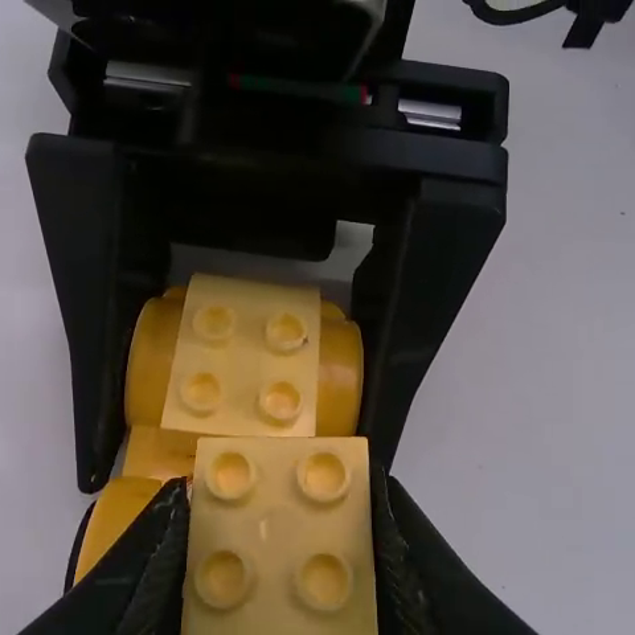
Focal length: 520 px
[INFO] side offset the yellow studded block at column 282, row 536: right: 0.2 centimetres
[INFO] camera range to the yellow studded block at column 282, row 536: 8.8 centimetres
